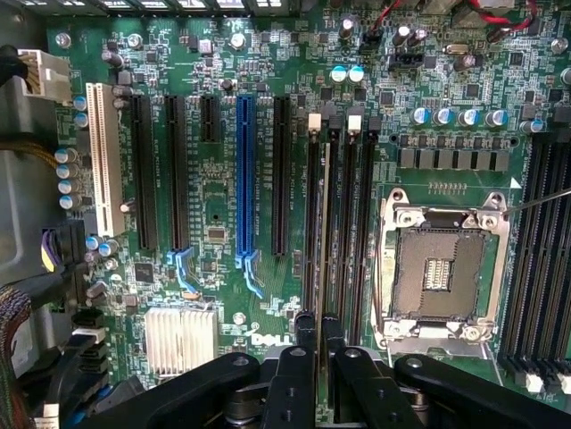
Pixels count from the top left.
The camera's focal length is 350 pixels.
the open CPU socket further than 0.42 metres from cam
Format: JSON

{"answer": false}

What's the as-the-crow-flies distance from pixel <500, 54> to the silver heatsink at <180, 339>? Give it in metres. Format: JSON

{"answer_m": 0.247}

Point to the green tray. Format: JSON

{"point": null}

